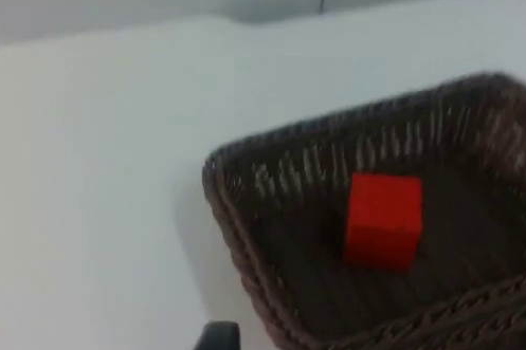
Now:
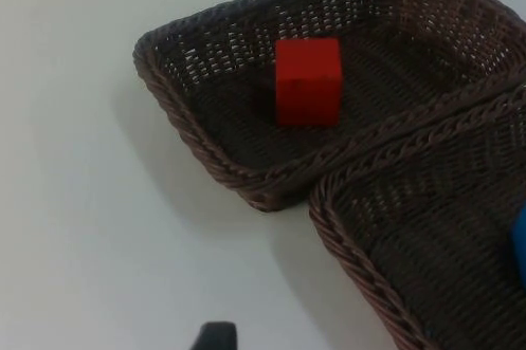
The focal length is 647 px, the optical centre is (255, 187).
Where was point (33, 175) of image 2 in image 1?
[82, 281]
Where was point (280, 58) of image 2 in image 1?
[357, 198]
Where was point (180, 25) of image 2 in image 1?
[255, 143]
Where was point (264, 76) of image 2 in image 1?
[333, 198]
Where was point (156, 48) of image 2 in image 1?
[227, 166]
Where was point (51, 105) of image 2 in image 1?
[110, 199]
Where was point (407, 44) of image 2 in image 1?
[492, 179]
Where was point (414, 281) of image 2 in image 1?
out of view
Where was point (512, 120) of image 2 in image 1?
out of view
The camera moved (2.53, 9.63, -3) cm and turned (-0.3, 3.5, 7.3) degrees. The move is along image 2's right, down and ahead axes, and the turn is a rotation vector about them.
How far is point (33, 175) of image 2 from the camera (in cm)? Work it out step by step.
Match in image 1: (82, 281)
Lens distortion: small
Corrected for the turn = (82, 281) rotated by (0.3, -3.5, -7.3) degrees = (53, 303)
Shift in y = 303 - 175 = 128 px
Pixels from centre = 303 - 187 = 116 px
Depth = (focal length * move down - pixels from centre * move ahead) / shift = (647 * 9.63 - 116 * (-3)) / 128 = (6230.61 - (-348)) / 128 = 6578.61 / 128 = 51.4 cm
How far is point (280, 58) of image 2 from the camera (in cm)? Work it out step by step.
Match in image 1: (357, 198)
Lens distortion: small
Corrected for the turn = (357, 198) rotated by (0.3, -3.5, -7.3) degrees = (317, 184)
Shift in y = 184 - 58 = 126 px
Pixels from centre = 184 - 187 = -3 px
Depth = (focal length * move down - pixels from centre * move ahead) / shift = (647 * 9.63 - (-3) * (-3)) / 126 = (6230.61 - 9) / 126 = 6221.61 / 126 = 49.4 cm
